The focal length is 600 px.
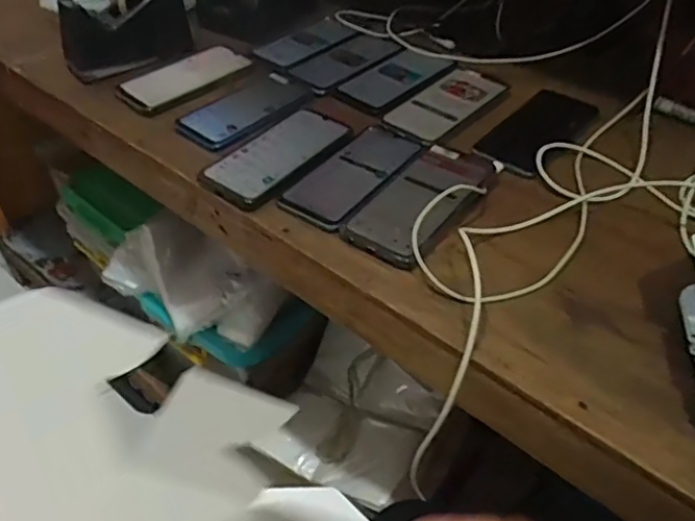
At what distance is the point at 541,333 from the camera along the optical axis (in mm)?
476

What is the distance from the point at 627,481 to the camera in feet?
1.379

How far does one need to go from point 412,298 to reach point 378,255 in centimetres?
5.2

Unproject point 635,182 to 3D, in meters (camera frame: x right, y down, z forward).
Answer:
(0.286, -0.077, 0.609)

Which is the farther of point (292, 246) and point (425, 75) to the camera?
point (425, 75)

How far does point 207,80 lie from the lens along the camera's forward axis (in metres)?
0.737

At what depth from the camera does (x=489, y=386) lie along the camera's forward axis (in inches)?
18.10

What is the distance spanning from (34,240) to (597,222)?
1225mm

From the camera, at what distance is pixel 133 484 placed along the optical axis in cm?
25.0

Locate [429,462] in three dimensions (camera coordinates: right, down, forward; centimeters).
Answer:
(11.2, 27.6, 82.6)

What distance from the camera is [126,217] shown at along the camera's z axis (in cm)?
113.4

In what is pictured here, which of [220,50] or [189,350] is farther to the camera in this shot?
[189,350]

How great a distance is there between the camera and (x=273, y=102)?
0.691 metres

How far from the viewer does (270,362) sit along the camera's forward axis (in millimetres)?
939

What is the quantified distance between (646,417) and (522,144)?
12.13 inches

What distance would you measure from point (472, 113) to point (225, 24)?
0.383m

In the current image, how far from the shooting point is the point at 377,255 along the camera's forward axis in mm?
528

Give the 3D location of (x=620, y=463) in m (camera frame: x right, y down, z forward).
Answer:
(0.185, 0.138, 0.414)

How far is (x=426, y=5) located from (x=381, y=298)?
1.731ft

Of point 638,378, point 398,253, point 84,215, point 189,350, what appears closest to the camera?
point 638,378

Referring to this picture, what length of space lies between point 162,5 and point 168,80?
100 mm

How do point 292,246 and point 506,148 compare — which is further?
point 506,148

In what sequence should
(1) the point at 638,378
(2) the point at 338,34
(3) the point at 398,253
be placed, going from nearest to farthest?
(1) the point at 638,378 < (3) the point at 398,253 < (2) the point at 338,34
